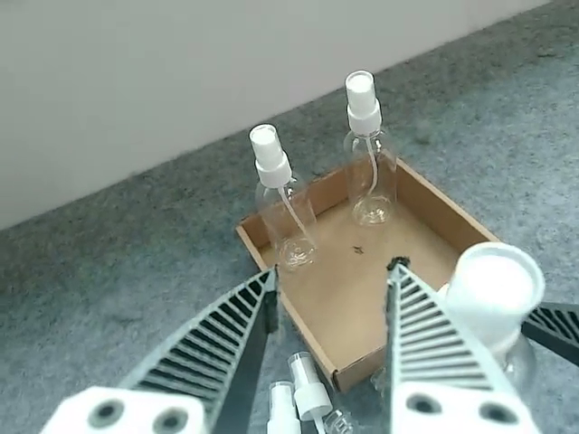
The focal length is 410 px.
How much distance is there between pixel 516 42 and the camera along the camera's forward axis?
507 millimetres

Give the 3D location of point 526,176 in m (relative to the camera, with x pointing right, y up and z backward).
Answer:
(0.216, 0.036, -0.373)

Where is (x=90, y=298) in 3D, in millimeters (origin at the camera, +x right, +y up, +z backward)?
(-183, -77, -380)

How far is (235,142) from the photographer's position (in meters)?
0.487

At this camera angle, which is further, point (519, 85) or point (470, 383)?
point (519, 85)

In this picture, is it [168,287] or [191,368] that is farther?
[168,287]

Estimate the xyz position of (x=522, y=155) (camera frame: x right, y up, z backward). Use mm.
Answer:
(222, 57, -390)

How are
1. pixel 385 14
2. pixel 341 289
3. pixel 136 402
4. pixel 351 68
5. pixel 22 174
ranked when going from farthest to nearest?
pixel 351 68
pixel 385 14
pixel 22 174
pixel 341 289
pixel 136 402

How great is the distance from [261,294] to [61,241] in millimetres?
388

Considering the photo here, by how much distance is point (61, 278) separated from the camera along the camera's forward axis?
402mm

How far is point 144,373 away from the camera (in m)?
0.087

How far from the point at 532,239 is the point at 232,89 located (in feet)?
1.094

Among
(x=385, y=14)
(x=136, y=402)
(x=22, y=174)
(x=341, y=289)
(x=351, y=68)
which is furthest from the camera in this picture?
(x=351, y=68)

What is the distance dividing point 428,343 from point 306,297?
9.70 inches

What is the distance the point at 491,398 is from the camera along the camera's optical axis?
7.4cm

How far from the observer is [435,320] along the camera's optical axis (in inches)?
3.95

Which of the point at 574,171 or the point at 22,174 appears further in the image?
the point at 22,174

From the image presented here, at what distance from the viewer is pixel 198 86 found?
0.445m

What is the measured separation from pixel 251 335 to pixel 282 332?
22.4cm

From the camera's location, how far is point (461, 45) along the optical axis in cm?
52.3

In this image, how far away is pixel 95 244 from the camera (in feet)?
1.388

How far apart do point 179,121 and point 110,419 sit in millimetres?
426

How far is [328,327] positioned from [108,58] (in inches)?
12.63
